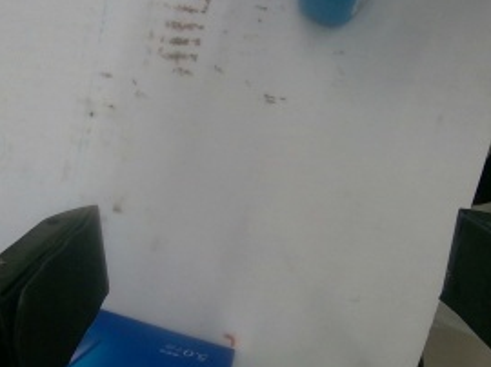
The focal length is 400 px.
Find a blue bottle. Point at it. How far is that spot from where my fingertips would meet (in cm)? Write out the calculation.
Where the fingertips would meet: pixel (272, 233), depth ≈ 11.2 cm
Blue bottle: pixel (337, 11), depth ≈ 26.6 cm
Forward = object depth − fingertip depth = 26.6 − 11.2 = 15.4 cm
Right of the fingertips ≈ 5.9 cm
Down from the fingertips ≈ -14.2 cm
Distance = √(forward² + right² + down²) = √(15.4² + 5.9² + (-14.2)²) = 21.8 cm
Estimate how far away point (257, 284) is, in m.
0.305
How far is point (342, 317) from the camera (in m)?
0.301
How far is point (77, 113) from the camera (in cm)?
30.5
